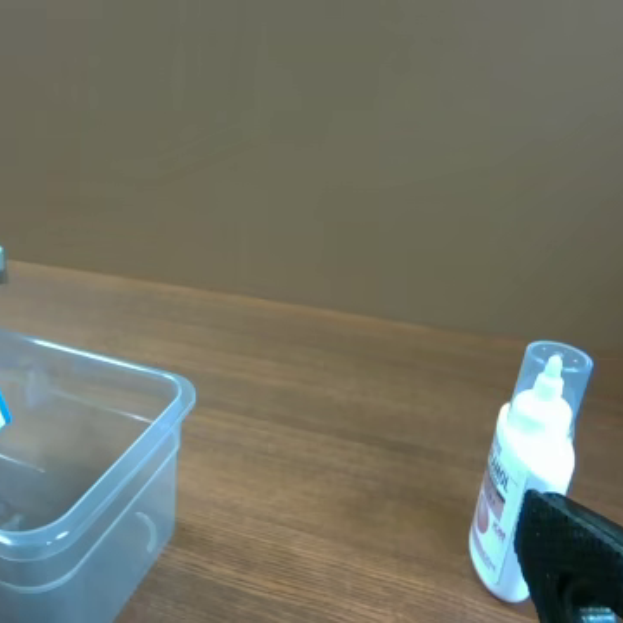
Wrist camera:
Q1. Which thirds line could the bottle located at (x=532, y=459) reach without crossing the centre of the frame: right or left?
A1. Right

Q2. If the centre marker had to be moved to sit on the container located at (x=70, y=476), should the marker go left or right?
A2. Left

Q3. Sorting detections by x descending, would the bottle located at (x=532, y=459) come after or before an object sitting exactly at the image centre?
A3. Before

